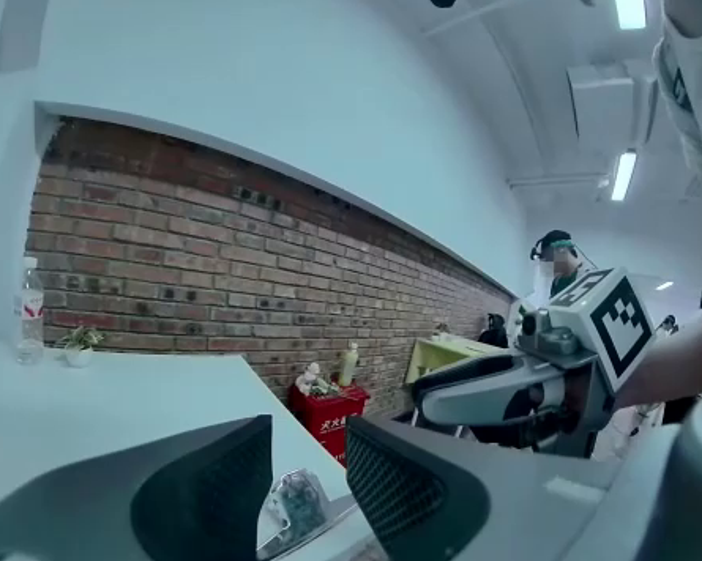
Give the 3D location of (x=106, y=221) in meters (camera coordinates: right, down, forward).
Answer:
(-0.727, -0.207, 0.498)

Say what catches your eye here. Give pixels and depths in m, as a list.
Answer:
- clip [298,508]: 0.182 m

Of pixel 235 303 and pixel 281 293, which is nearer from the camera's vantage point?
pixel 235 303

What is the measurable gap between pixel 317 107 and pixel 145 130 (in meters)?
0.637

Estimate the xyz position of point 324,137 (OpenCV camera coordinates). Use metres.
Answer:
(-0.090, -0.571, 0.890)

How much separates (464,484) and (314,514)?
0.793 feet

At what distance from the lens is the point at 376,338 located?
140.3cm

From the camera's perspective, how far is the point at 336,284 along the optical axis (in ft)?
3.797

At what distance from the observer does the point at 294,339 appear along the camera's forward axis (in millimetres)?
1006

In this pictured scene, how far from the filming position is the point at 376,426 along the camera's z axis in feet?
0.333

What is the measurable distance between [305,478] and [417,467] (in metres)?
0.232

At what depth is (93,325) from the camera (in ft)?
1.558

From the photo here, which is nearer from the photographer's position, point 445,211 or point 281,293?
point 281,293

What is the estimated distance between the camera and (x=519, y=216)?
3545mm

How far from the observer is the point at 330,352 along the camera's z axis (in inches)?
45.61

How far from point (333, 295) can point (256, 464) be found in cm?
106.0

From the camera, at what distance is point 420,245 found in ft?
5.415

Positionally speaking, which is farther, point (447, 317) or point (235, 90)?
point (447, 317)
